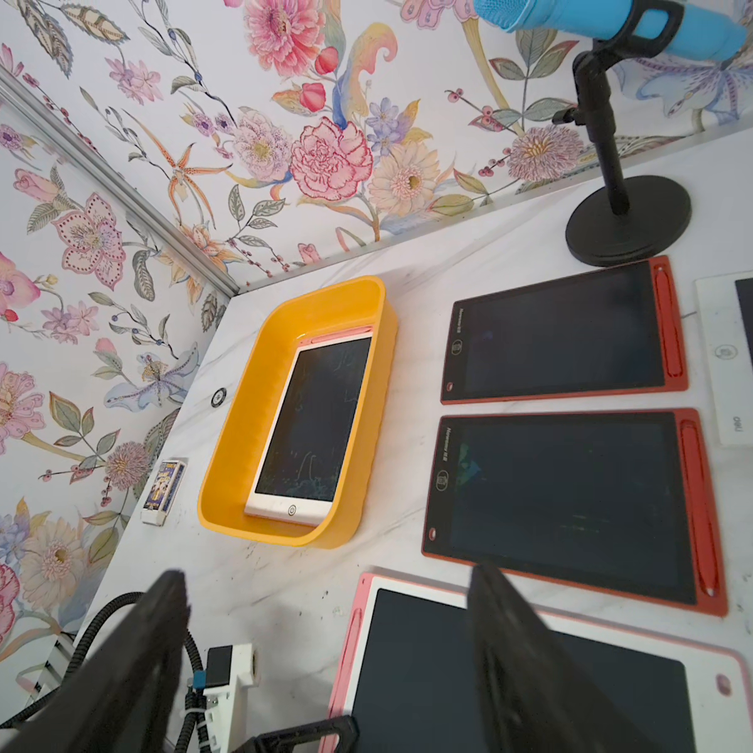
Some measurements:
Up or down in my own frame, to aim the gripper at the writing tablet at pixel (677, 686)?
Down

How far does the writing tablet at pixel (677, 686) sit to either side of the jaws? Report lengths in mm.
234 mm to the right

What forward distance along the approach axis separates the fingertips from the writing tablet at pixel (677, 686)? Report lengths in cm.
Approximately 9.8 cm

